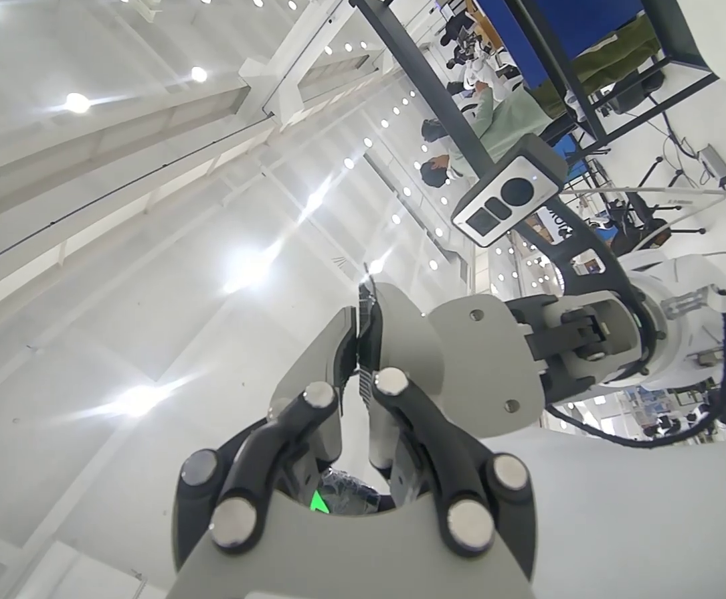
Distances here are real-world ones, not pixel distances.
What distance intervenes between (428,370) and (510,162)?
141mm

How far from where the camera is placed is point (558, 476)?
1.153 ft

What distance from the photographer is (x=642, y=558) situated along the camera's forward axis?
0.272m

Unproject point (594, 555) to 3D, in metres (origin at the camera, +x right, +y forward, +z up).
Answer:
(0.222, 0.286, -0.243)

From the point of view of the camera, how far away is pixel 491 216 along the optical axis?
8.32 inches

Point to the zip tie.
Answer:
(369, 277)

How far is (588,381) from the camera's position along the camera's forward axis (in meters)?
0.149

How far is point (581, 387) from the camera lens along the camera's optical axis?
0.486ft

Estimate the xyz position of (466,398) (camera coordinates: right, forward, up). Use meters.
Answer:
(0.046, 0.138, -0.042)

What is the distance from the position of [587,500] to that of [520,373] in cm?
31.1

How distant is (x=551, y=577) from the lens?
0.282m

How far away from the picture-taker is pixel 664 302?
0.194 m

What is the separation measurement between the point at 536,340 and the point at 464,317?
0.104 ft

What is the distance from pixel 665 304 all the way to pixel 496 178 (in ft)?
0.422

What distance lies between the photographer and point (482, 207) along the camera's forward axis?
210 millimetres
